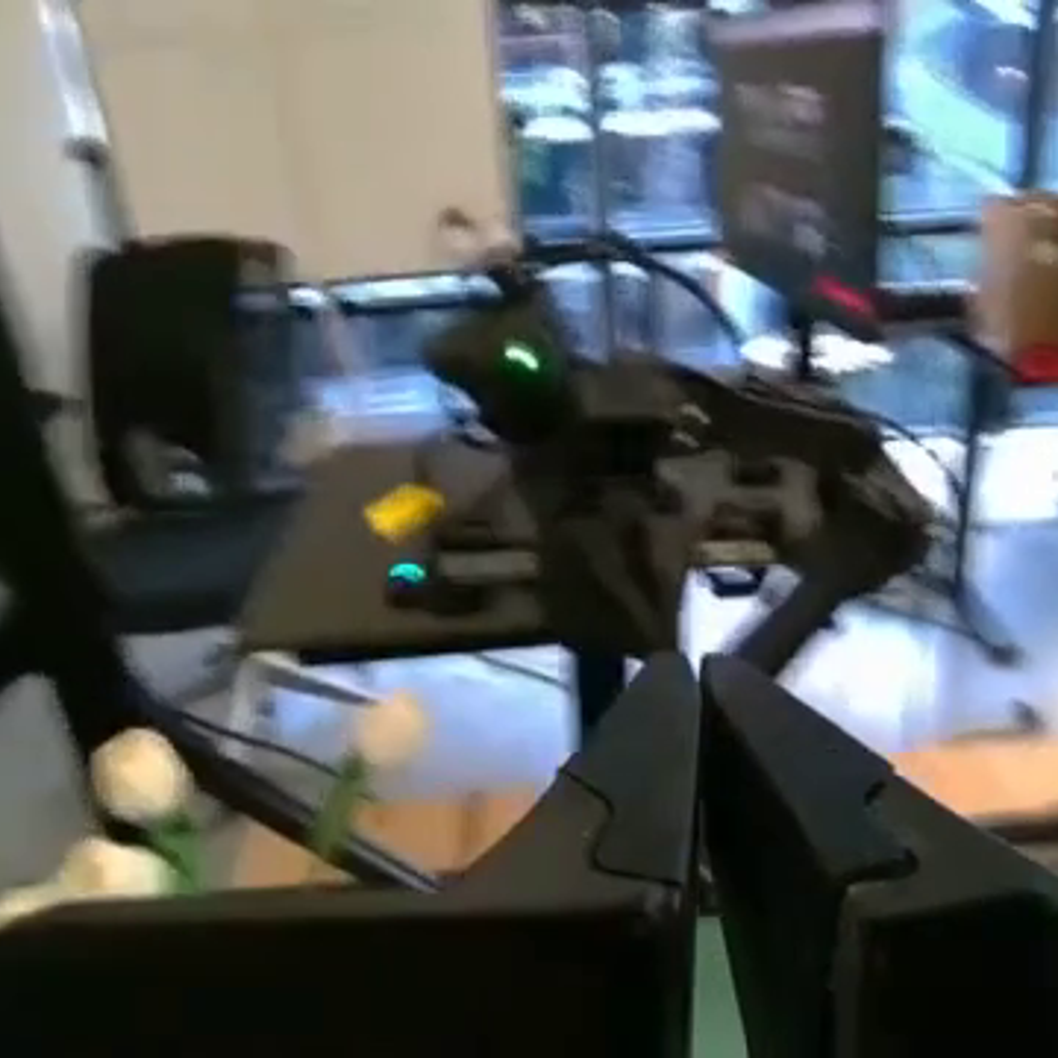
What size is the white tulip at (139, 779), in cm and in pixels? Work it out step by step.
Physical size: about 4.2 cm
Endpoints: (117, 735), (160, 822)
Apparent size = sqrt((160 - 117)^2 + (822 - 735)^2) = 97 px
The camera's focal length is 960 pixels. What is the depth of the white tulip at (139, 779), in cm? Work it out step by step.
Distance = focal length * physical size / apparent size = 960 * 4.2 / 97 = 41.6 cm
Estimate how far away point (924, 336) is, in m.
2.506
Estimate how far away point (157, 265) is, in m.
2.068
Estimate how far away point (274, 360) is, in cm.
226.6
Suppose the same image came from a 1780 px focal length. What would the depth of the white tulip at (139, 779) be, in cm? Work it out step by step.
Distance = focal length * physical size / apparent size = 1780 * 4.2 / 97 = 77.1 cm
